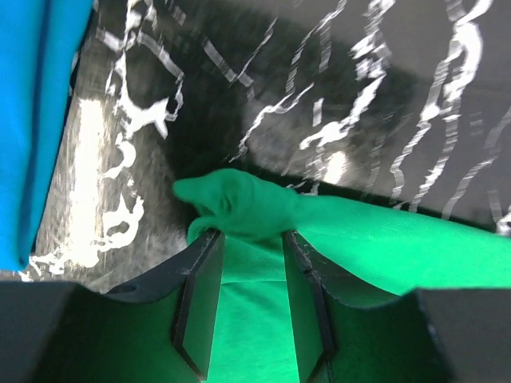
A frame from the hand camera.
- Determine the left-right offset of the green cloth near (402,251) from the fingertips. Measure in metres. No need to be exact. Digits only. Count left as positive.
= -0.09
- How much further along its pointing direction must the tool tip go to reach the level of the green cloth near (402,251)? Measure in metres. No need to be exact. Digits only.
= 0.01
